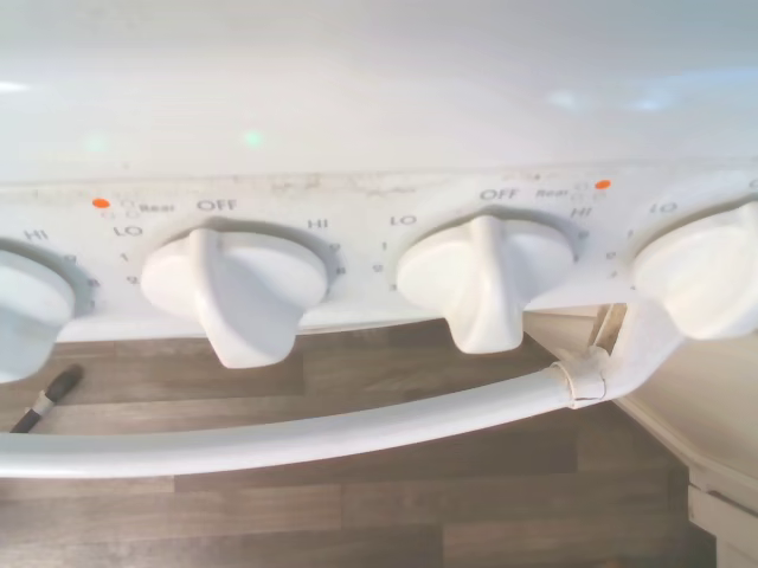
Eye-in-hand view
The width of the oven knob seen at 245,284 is 3 centimetres.
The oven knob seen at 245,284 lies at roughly 18 centimetres from the camera.
